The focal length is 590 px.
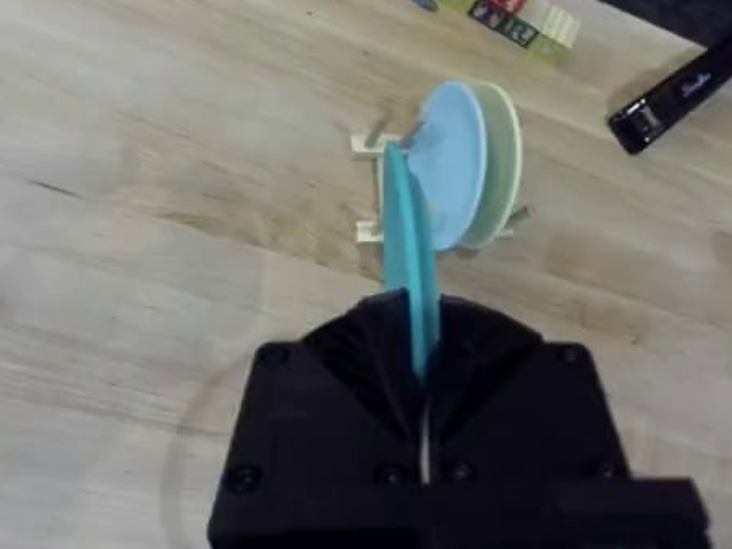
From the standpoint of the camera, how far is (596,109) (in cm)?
51.2

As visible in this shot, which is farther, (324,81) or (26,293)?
(324,81)

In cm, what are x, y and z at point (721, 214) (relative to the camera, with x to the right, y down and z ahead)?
(32.9, -5.6, 52.2)

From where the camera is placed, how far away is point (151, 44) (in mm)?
444

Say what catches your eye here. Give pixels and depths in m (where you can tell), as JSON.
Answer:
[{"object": "dish rack", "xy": [374, 187]}, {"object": "black stapler", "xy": [682, 94], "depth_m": 0.458}, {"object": "cream plate", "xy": [502, 153], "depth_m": 0.373}, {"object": "teal plate", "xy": [413, 274]}, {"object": "pale blue plate", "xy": [449, 157], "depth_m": 0.394}]

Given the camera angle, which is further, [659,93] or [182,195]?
[659,93]

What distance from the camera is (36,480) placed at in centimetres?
38.7

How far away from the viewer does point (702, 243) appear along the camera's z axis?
20.17 inches

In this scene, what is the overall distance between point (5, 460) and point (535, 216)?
0.408 metres

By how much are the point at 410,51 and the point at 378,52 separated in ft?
0.091

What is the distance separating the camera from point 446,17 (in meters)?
0.496

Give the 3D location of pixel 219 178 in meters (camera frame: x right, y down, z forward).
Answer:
(-0.105, -0.069, 0.438)

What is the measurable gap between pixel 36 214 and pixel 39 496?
0.589 ft

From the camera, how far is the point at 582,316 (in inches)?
18.79

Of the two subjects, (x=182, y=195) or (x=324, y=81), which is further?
(x=324, y=81)

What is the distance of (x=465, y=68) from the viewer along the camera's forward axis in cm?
49.2

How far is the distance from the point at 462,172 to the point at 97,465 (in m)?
0.299

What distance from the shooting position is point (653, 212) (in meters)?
0.507
